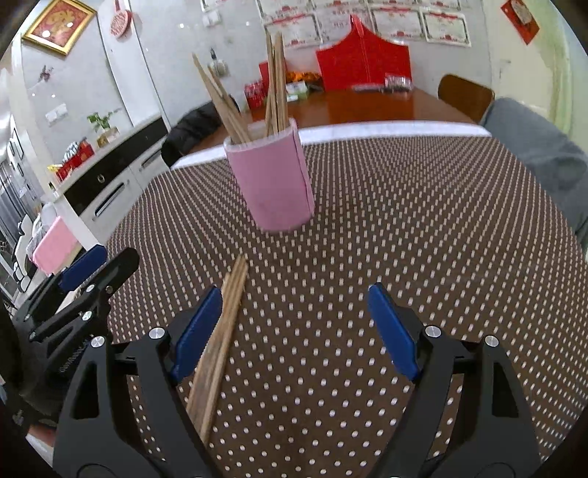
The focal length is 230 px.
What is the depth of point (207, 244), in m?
0.27
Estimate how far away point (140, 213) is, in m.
0.39
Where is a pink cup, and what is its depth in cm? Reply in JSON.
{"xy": [270, 171], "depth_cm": 21.4}
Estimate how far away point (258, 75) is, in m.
1.02
